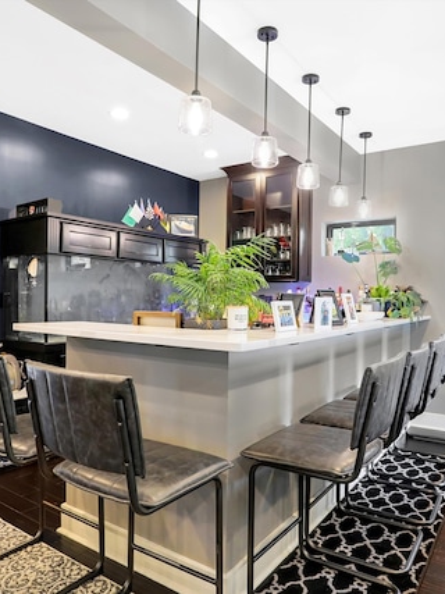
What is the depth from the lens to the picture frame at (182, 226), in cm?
403.9
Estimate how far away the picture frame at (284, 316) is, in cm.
213.0
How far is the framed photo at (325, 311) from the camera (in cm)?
247.1
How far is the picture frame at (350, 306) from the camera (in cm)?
285.0
